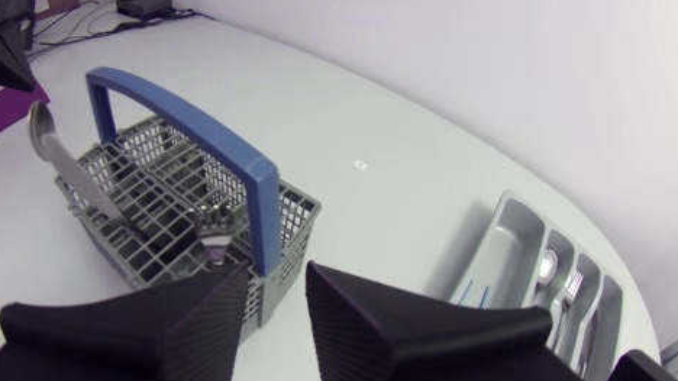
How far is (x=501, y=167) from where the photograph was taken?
581mm

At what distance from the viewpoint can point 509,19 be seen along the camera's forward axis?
0.482m

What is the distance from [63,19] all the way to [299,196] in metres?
1.407

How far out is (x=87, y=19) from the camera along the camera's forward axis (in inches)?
33.30

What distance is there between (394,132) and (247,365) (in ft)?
1.483

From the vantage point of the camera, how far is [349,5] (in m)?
0.642

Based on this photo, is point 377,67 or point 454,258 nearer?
point 454,258

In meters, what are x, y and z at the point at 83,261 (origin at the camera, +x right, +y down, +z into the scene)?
(-0.295, 0.088, 0.295)

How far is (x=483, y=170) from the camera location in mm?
560

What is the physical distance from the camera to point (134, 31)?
769 millimetres

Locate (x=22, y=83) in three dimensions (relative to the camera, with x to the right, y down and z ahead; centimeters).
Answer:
(-28.8, -10.2, 18.6)

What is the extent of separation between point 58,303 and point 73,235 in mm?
98

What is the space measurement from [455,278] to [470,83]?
0.400 meters

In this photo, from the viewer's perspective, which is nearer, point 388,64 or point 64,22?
point 388,64

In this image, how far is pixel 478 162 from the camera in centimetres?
57.3

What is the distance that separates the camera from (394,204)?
1.505 feet

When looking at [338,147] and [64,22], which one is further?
[64,22]

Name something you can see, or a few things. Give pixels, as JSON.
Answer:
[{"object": "fork", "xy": [572, 294]}]
